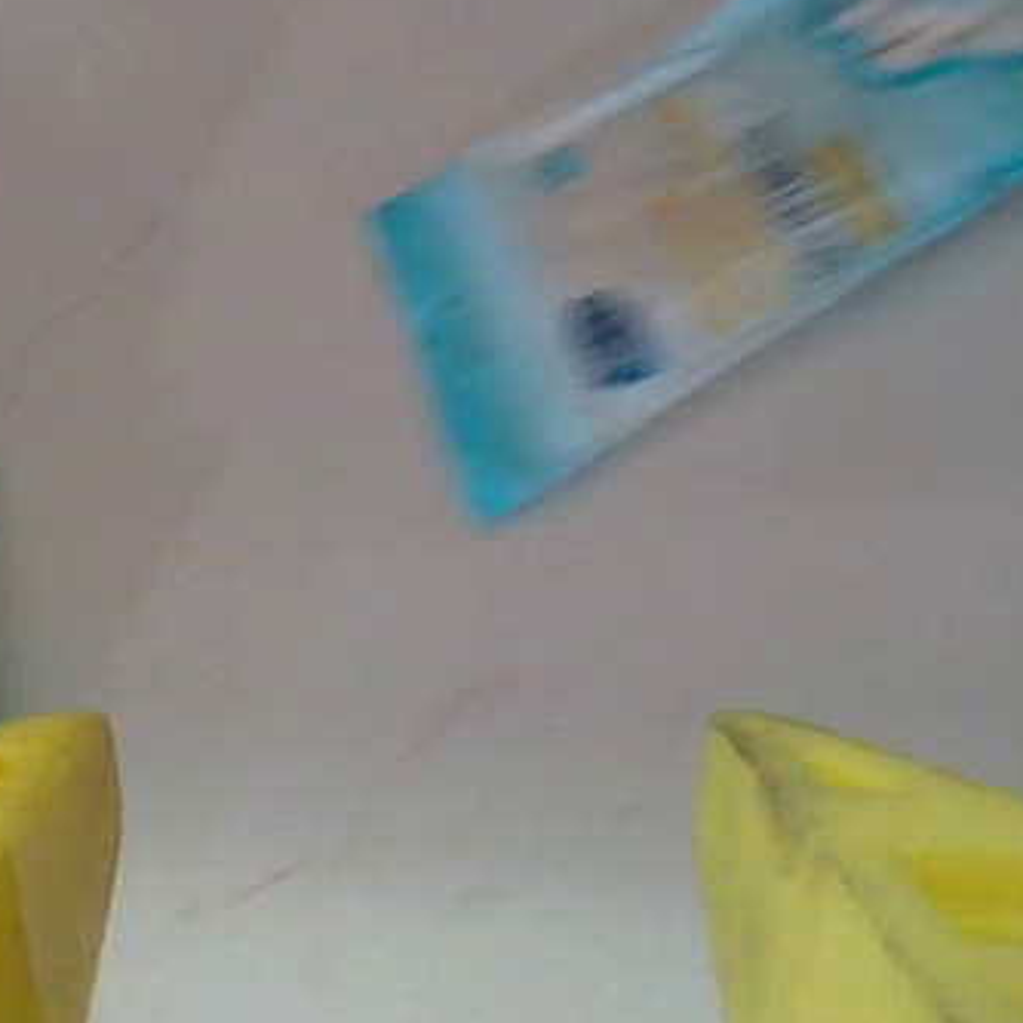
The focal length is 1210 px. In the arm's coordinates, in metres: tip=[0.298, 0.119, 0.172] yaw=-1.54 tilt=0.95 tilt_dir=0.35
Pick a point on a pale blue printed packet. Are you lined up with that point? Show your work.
Pale blue printed packet: at (987, 38)
Spot straight below the gripper: (746, 836)
Error right in the image ≈ 0.068 m
Error up in the image ≈ 0.149 m
Image right, in the arm's axes = (cos(yaw), sin(yaw)) = (cos(-1.54), sin(-1.54)) = (0.031, -1.000)
Image up, in the arm's axes = (-sin(yaw), cos(yaw)) = (1.000, 0.031)
Move = error right · image right + error up · image up = 0.068 · (0.031, -1.000) + 0.149 · (1.000, 0.031) = (0.151, -0.063) m
Goal = tip + move = (0.298, 0.119) + (0.151, -0.063) = (0.449, 0.056) m
Length of the move = √(0.151² + (-0.063)²) = 0.164 m
Lined up (within 0.02 m)? 0.164 ≥ 0.02, so no
